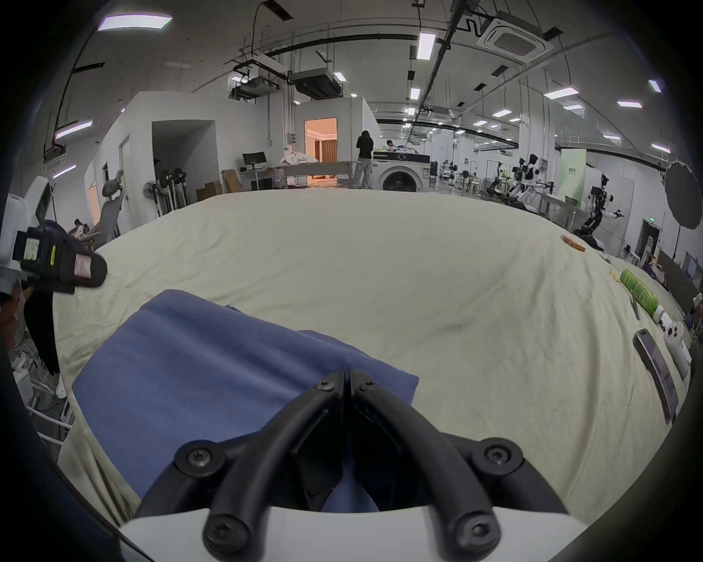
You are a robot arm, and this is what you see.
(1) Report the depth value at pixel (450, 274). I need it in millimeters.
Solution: approx. 243 mm
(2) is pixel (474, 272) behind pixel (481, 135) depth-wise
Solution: no
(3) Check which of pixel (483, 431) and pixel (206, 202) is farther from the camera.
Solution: pixel (206, 202)
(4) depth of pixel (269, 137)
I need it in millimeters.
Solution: approx. 5372 mm
